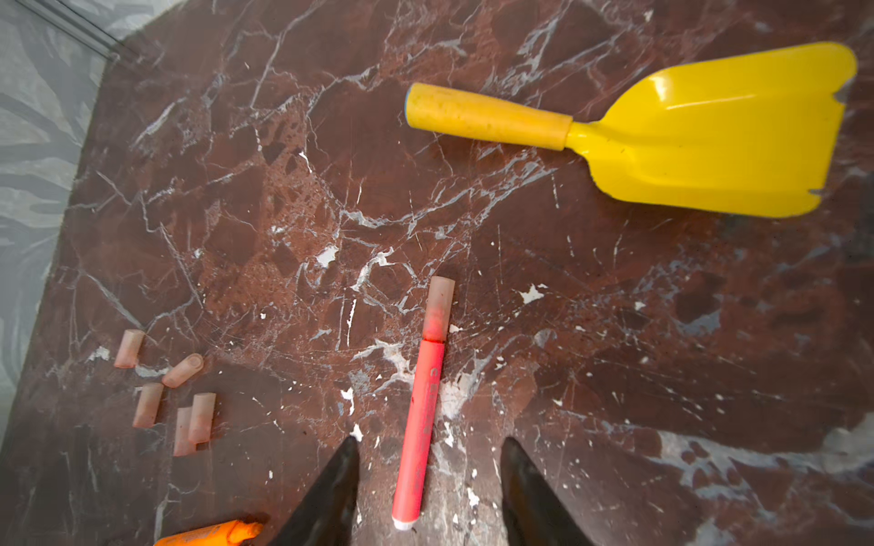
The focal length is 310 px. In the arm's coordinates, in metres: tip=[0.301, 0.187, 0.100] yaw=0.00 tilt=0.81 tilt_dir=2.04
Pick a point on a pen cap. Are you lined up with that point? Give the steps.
Pen cap: at (439, 307)
Going straight down, the gripper lands at: (491, 406)
Offset right in the picture: about -0.027 m
Offset up in the picture: about 0.054 m
Picture right, in the arm's axes = (cos(yaw), sin(yaw)) = (cos(0.00), sin(0.00)) = (1.000, 0.000)
Picture up, in the arm's axes = (-sin(yaw), cos(yaw)) = (0.000, 1.000)
Move = offset right * picture right + offset up * picture up = -0.027 * (1.000, 0.000) + 0.054 * (0.000, 1.000) = (-0.027, 0.054) m
Goal = tip + move = (0.301, 0.187) + (-0.027, 0.054) = (0.274, 0.241) m
Distance to move = sqrt((-0.027)^2 + 0.054^2) = 0.060 m
Lined up (within 0.02 m)? 0.060 >= 0.02, so no
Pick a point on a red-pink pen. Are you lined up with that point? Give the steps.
Red-pink pen: at (419, 425)
Going straight down, the gripper lands at: (491, 406)
Offset right in the picture: about -0.040 m
Offset up in the picture: about -0.010 m
Picture right, in the arm's axes = (cos(yaw), sin(yaw)) = (cos(0.00), sin(0.00)) = (1.000, 0.000)
Picture up, in the arm's axes = (-sin(yaw), cos(yaw)) = (0.000, 1.000)
Move = offset right * picture right + offset up * picture up = -0.040 * (1.000, 0.000) + (-0.010) * (0.000, 1.000) = (-0.040, -0.010) m
Goal = tip + move = (0.301, 0.187) + (-0.040, -0.010) = (0.261, 0.177) m
Distance to move = sqrt((-0.040)^2 + (-0.010)^2) = 0.041 m
Lined up (within 0.02 m)? 0.041 >= 0.02, so no
